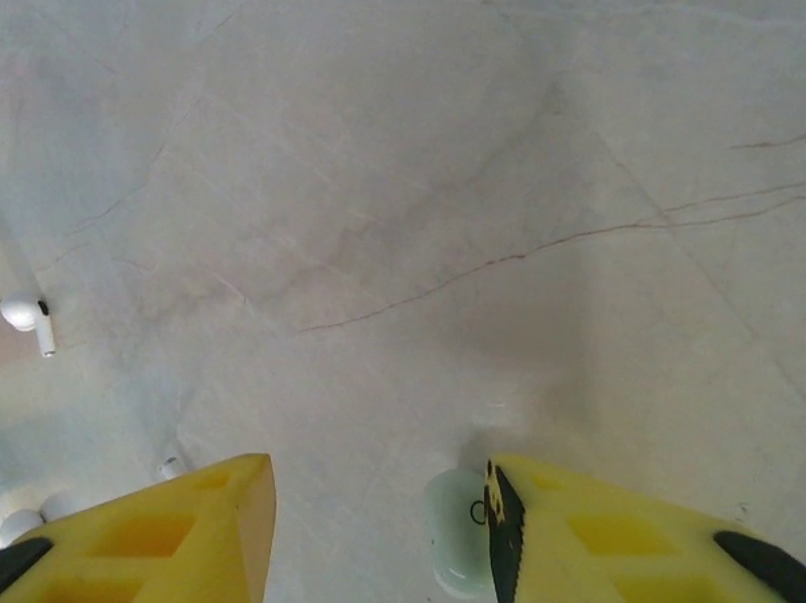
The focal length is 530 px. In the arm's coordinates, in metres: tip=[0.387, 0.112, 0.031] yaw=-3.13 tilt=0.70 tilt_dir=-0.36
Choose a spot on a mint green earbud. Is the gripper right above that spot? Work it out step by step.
Mint green earbud: at (455, 550)
Spot straight below the gripper: (441, 434)
Error right in the picture ~ 0.008 m
Error up in the picture ~ -0.019 m
Picture right, in the arm's axes = (cos(yaw), sin(yaw)) = (cos(-3.13), sin(-3.13)) = (-1.000, -0.012)
Picture up, in the arm's axes = (-sin(yaw), cos(yaw)) = (0.012, -1.000)
Move = error right * picture right + error up * picture up = 0.008 * (-1.000, -0.012) + (-0.019) * (0.012, -1.000) = (-0.008, 0.019) m
Goal = tip + move = (0.387, 0.112) + (-0.008, 0.019) = (0.379, 0.131) m
Length of the move = sqrt((-0.008)**2 + 0.019**2) = 0.021 m
Lined up (within 0.02 m)? 0.021 >= 0.02, so no
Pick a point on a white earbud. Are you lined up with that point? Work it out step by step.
White earbud: at (28, 319)
Spot straight below the gripper: (441, 434)
Error right in the picture ~ -0.212 m
Error up in the picture ~ -0.012 m, after correcting for the viewing angle (in raw pixels, the point is above the landing spot)
Picture right, in the arm's axes = (cos(yaw), sin(yaw)) = (cos(-3.13), sin(-3.13)) = (-1.000, -0.012)
Picture up, in the arm's axes = (-sin(yaw), cos(yaw)) = (0.012, -1.000)
Move = error right * picture right + error up * picture up = -0.212 * (-1.000, -0.012) + (-0.012) * (0.012, -1.000) = (0.212, 0.015) m
Goal = tip + move = (0.387, 0.112) + (0.212, 0.015) = (0.599, 0.127) m
Length of the move = sqrt(0.212**2 + 0.015**2) = 0.213 m
Lined up (within 0.02 m)? 0.213 >= 0.02, so no
